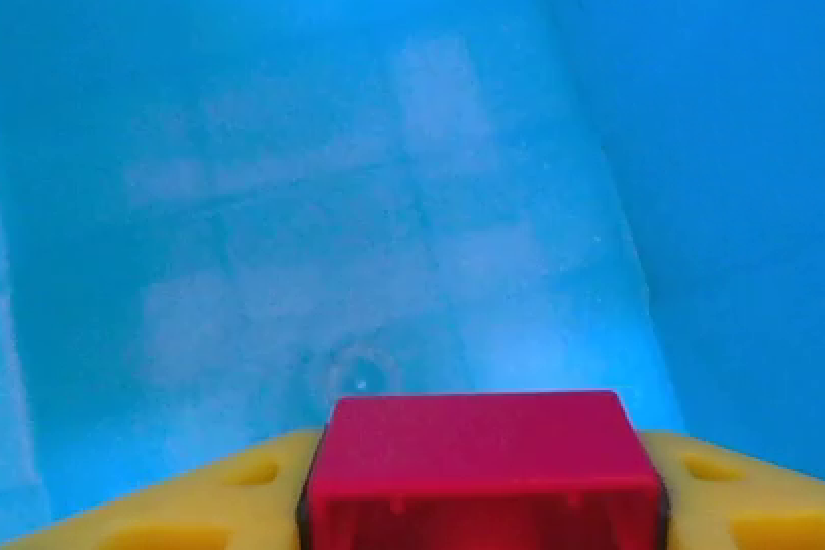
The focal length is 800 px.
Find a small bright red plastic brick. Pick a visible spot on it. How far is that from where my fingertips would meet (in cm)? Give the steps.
Where the fingertips would meet: at (485, 472), depth: about 9.4 cm
Small bright red plastic brick: at (482, 512), depth: about 7.1 cm
Forward = object depth - fingertip depth = 7.1 - 9.4 = -2.3 cm
Right of the fingertips: about -0.1 cm
Down from the fingertips: about -0.5 cm
Straight-line distance = sqrt(forward^2 + right^2 + down^2) = sqrt((-2.3)^2 + (-0.1)^2 + (-0.5)^2) = 2.4 cm
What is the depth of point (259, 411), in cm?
15.8
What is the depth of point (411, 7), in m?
0.18
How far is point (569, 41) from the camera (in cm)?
17.7
